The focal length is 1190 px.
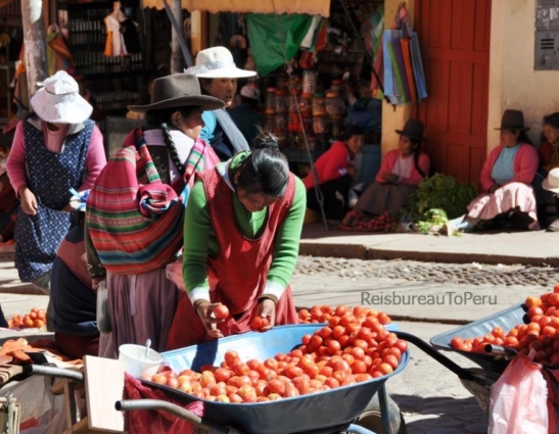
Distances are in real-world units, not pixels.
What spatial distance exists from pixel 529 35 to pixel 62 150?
6.48 m

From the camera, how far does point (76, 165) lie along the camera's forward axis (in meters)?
7.87

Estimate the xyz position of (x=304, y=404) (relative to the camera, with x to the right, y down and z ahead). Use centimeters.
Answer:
(10, 74, 468)

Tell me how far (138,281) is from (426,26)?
8395mm

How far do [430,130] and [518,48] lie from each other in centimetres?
164

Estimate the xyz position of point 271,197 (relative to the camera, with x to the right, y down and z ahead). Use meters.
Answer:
(-0.04, -0.08, 5.20)

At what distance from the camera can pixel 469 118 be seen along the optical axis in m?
13.5

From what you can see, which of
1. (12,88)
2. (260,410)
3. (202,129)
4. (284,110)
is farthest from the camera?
(12,88)

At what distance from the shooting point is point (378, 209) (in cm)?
1339

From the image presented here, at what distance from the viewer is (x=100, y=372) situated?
4611mm

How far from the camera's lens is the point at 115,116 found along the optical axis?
51.6 ft

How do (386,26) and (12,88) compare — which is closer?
(386,26)

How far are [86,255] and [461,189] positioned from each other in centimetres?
727

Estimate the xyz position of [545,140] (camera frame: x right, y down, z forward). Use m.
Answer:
(2.80, -0.81, 12.55)

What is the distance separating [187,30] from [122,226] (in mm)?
10734

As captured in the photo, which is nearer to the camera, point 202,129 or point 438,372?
point 202,129

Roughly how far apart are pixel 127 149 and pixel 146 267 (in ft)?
1.94

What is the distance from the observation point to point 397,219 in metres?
13.2

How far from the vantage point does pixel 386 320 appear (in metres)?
5.56

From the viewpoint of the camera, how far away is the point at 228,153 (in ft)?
21.9

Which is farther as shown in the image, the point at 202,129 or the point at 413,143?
the point at 413,143

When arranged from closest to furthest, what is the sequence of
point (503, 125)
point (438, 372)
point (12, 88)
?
point (438, 372), point (503, 125), point (12, 88)

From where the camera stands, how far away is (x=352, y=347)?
5327 mm
